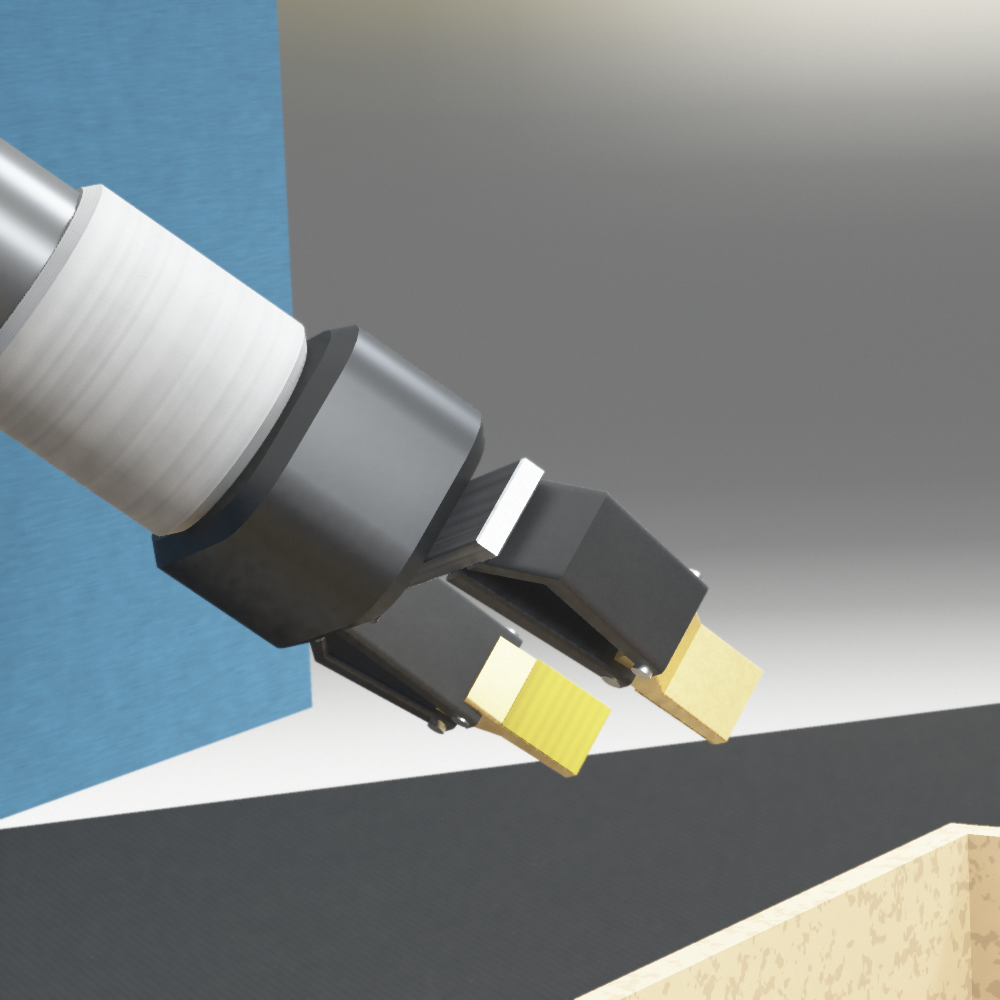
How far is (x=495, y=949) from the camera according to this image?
457.0cm

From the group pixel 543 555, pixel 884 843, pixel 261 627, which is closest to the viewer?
pixel 543 555

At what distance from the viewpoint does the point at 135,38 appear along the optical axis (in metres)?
5.634

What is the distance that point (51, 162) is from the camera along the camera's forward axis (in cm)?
545.9

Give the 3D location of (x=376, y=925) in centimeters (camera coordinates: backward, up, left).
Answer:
(-470.9, -50.9, 14.8)

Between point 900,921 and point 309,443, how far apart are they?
0.165 m

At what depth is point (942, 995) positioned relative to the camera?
872mm

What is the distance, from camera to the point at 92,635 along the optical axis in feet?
18.302

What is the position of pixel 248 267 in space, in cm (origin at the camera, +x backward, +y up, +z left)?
(-591.8, 35.0, 37.8)

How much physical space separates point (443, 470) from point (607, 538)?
45 mm

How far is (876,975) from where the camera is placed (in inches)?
33.25

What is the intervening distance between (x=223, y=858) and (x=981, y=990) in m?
4.257

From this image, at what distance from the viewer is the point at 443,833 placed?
519.1cm

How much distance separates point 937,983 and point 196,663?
16.345 feet

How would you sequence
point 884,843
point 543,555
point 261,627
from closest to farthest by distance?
1. point 543,555
2. point 261,627
3. point 884,843

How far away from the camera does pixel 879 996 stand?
84.6cm

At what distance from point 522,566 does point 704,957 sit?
0.092 metres

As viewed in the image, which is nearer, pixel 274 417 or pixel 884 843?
pixel 274 417

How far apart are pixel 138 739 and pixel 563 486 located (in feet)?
16.098

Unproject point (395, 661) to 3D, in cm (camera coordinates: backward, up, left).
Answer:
(-90.8, -3.7, 2.4)

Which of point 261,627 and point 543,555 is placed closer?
point 543,555

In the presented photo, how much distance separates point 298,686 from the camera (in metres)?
6.078

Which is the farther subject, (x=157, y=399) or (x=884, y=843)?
(x=884, y=843)
